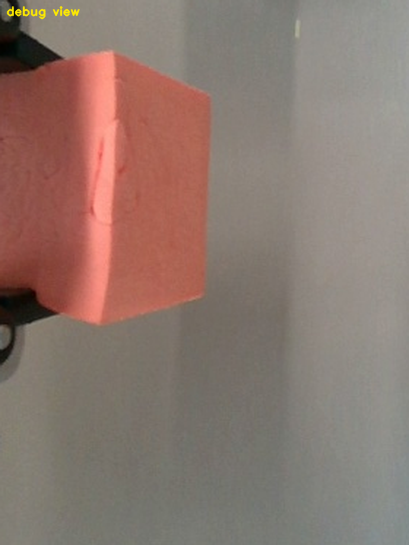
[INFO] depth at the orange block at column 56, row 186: 0.129 metres
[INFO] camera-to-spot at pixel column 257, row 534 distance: 0.312 metres
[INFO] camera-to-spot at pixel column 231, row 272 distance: 0.307 metres
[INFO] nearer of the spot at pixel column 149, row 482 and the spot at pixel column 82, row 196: The spot at pixel column 82, row 196
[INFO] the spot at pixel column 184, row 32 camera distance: 0.310 metres
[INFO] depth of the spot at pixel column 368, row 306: 0.277 metres
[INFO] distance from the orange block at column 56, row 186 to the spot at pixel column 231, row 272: 0.185 metres
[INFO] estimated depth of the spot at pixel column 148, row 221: 0.138 metres
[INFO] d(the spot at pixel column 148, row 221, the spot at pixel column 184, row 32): 0.211 metres
